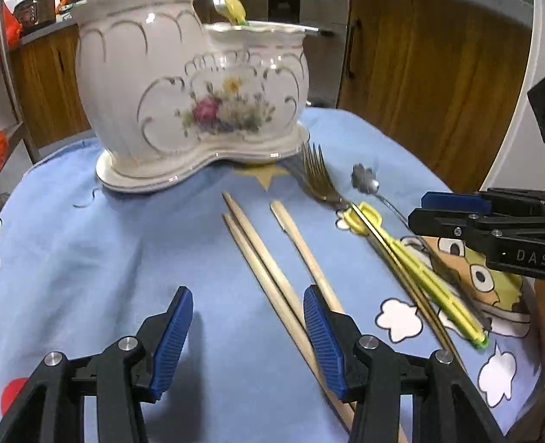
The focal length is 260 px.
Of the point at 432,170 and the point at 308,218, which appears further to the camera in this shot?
the point at 432,170

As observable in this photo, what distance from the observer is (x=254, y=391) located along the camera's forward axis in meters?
0.098

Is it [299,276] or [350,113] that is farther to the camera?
[350,113]

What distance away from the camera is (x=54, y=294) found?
10.9 cm

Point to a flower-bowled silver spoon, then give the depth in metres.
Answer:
(365,179), 0.216 metres

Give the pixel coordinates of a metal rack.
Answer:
[15, 134]

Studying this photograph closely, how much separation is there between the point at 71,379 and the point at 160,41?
6.23 inches

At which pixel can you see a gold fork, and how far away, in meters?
(320, 181), 0.207 meters

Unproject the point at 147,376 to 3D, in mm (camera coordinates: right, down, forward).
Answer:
(-35, 44, 60)

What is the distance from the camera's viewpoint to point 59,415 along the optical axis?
3.6cm

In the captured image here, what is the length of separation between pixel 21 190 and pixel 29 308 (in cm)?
13.7

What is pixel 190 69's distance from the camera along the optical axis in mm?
131

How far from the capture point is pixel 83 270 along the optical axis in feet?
0.412

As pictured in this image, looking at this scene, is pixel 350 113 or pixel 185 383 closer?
pixel 185 383

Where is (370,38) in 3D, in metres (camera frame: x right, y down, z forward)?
(0.223, -0.394, 0.442)

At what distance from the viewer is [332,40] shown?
538 millimetres

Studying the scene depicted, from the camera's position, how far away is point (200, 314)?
0.123 metres

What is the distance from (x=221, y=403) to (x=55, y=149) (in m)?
1.697

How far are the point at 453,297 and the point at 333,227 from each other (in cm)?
9.7

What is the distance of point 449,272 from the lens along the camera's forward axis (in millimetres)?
157

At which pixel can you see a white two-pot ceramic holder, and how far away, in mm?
(189, 106), 147 mm
